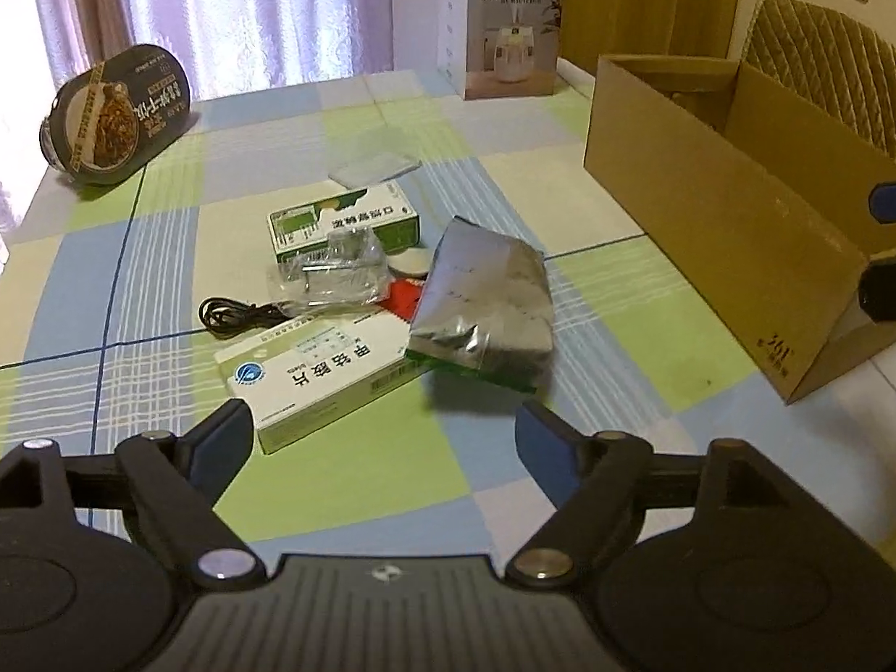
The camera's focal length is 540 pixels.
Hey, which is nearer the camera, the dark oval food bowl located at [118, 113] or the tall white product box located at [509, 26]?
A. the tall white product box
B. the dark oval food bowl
B.
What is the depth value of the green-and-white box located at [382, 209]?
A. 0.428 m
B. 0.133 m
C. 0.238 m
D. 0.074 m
A.
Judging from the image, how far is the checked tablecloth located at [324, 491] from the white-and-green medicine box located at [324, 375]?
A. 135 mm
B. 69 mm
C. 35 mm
B.
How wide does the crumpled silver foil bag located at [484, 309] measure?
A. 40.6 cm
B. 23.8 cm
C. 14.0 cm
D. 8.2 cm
D.
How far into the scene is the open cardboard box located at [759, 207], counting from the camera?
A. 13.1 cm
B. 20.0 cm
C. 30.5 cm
C.
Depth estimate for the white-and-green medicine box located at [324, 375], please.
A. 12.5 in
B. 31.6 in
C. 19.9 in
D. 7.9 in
A.
